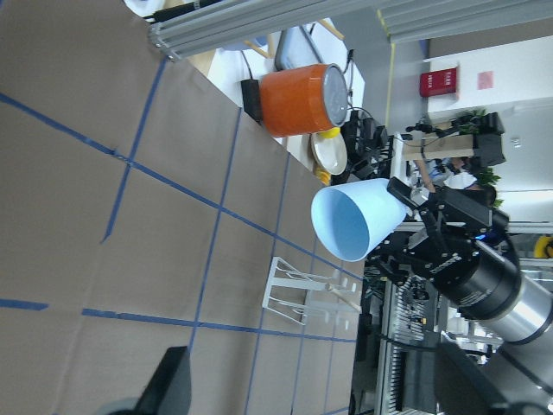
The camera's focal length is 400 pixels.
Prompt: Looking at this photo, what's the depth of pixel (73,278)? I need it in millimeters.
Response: 565 millimeters

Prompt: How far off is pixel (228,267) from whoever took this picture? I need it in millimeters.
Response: 879 millimeters

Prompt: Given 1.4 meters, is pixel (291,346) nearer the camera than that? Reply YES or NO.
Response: YES

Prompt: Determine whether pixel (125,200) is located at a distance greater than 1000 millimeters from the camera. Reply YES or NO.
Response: NO

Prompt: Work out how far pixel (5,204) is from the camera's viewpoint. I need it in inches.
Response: 19.1 inches

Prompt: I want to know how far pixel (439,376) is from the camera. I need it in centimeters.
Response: 14.1 centimeters

